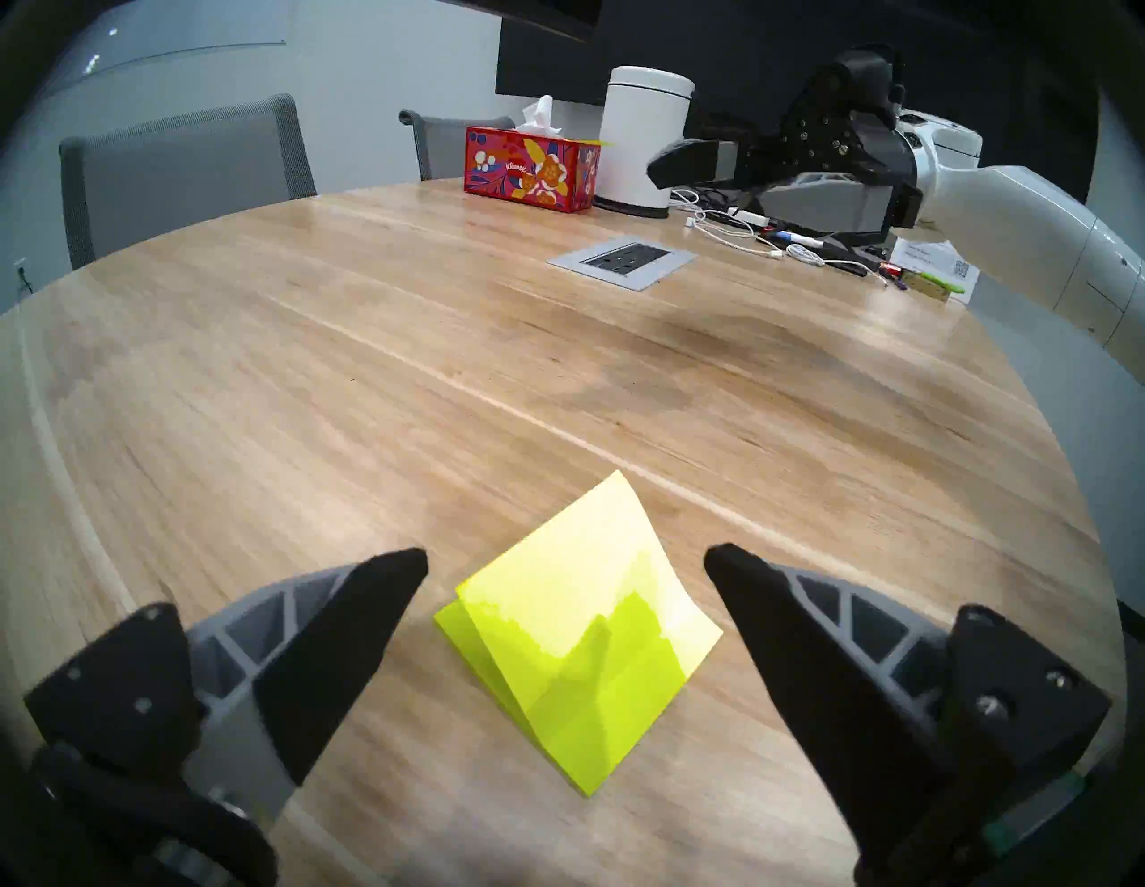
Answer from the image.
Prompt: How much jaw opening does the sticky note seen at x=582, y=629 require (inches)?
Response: 3.0 in

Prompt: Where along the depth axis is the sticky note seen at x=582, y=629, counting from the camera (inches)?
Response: 5.3 in

